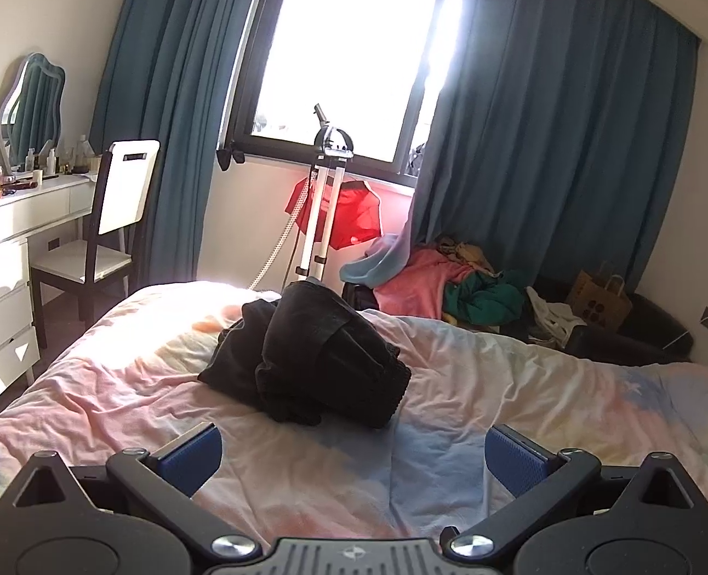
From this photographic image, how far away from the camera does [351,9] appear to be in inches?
71.78

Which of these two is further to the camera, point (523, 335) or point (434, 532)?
point (523, 335)

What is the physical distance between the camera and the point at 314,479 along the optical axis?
1.676 feet

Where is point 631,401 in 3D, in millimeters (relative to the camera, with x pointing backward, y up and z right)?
(-907, -294, 769)

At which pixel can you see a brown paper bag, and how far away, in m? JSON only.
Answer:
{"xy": [600, 299], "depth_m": 1.762}

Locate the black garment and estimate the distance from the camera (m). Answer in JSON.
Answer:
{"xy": [312, 359], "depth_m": 0.613}

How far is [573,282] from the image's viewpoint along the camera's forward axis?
2.01 meters

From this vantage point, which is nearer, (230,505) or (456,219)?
(230,505)

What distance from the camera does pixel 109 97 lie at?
1760 millimetres

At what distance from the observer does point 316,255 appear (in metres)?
1.75

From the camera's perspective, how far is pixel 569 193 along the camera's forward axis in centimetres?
184.2

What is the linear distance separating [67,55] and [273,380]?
1965 millimetres

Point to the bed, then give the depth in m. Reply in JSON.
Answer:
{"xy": [542, 386], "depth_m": 0.898}

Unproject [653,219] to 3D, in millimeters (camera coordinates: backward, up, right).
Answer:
(-1846, 436, 1689)

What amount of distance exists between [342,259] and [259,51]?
1.23 meters

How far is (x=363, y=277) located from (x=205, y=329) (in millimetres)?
996

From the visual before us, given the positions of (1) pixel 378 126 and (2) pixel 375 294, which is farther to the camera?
(1) pixel 378 126

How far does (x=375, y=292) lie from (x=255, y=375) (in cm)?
106.0

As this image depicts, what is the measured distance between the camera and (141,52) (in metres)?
1.69

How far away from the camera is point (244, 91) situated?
195.3 centimetres
